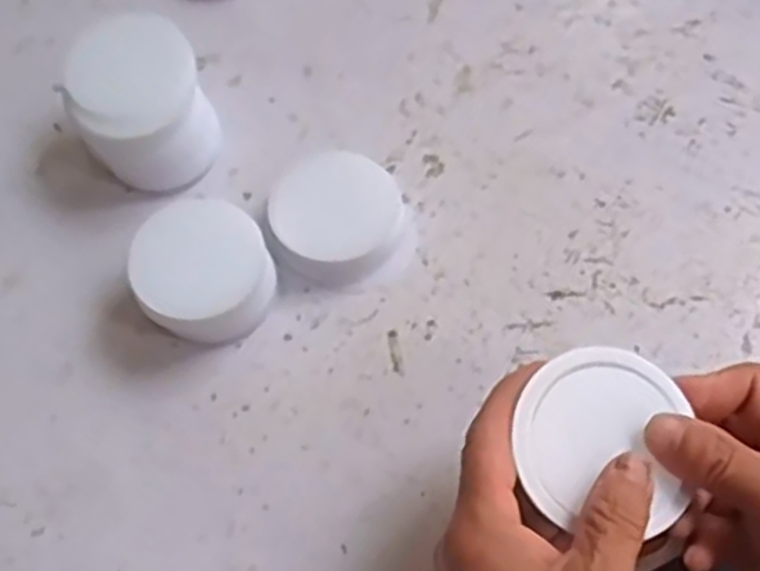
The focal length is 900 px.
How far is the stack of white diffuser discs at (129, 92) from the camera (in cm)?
43.9
